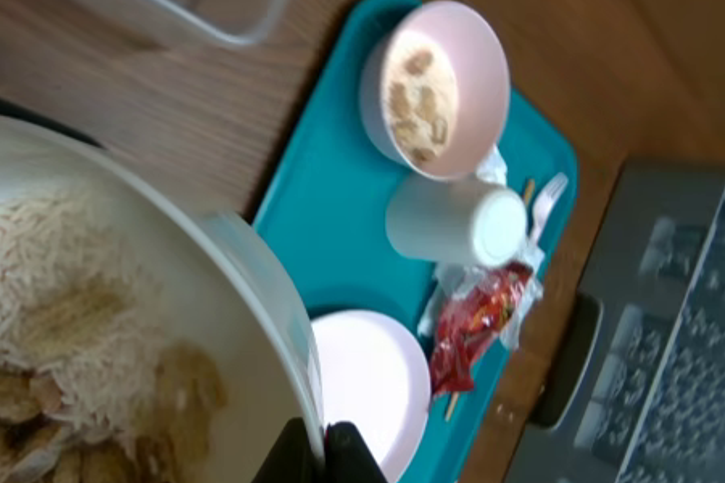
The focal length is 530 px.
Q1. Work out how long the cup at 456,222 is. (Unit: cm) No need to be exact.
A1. Around 10 cm.

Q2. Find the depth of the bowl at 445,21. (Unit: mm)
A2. Around 367 mm.

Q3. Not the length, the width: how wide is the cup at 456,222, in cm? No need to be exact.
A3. Around 6 cm.

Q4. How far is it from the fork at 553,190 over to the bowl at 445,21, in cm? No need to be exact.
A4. Around 22 cm.

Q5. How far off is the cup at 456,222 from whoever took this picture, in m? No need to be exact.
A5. Around 0.36 m.

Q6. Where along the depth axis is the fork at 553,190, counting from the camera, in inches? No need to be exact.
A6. Around 20 in.

